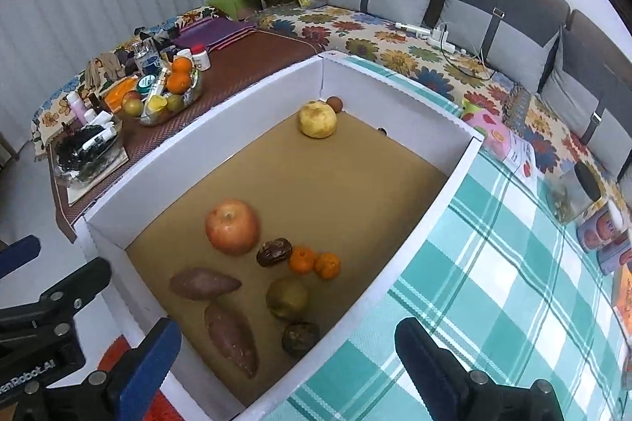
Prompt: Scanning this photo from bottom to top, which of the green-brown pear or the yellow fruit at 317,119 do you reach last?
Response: the yellow fruit

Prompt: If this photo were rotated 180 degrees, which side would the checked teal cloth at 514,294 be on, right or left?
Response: left

